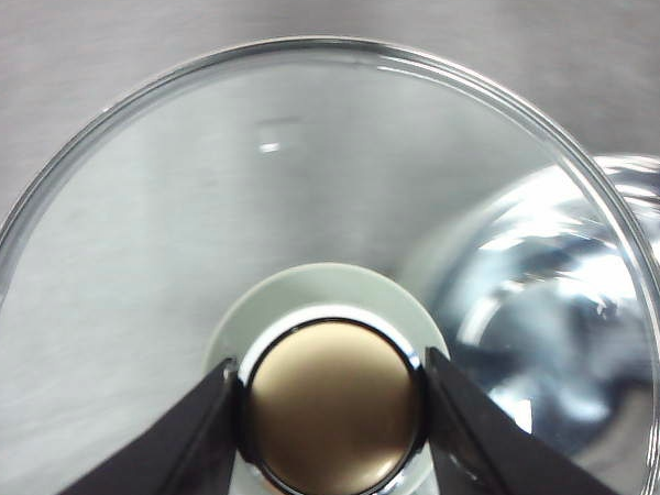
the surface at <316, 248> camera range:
15 in
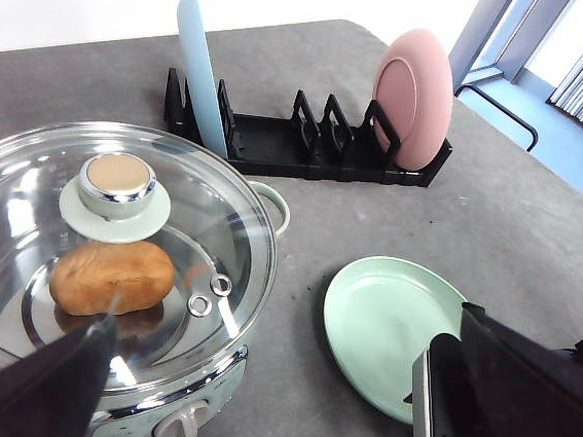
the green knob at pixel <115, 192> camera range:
12 in
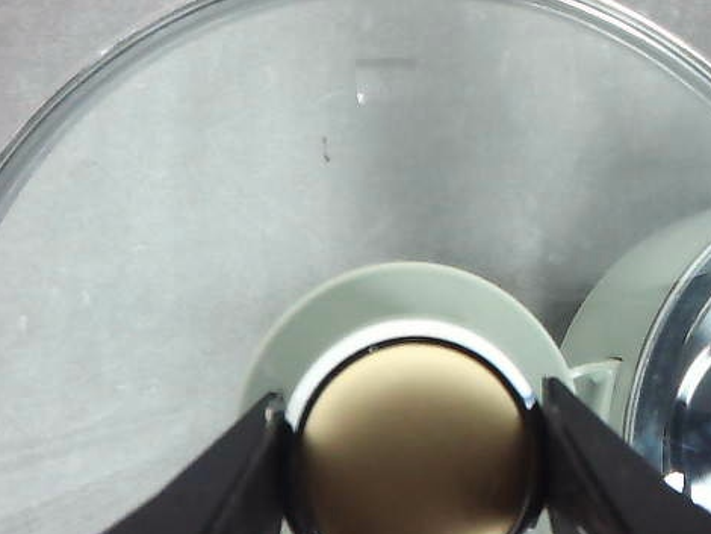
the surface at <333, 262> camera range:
16 in
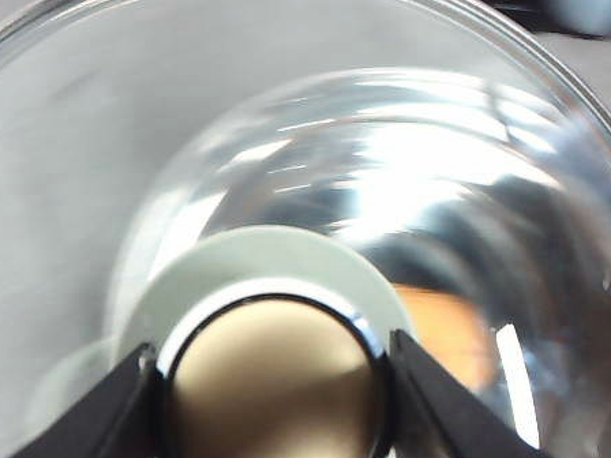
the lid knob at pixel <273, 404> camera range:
4 in
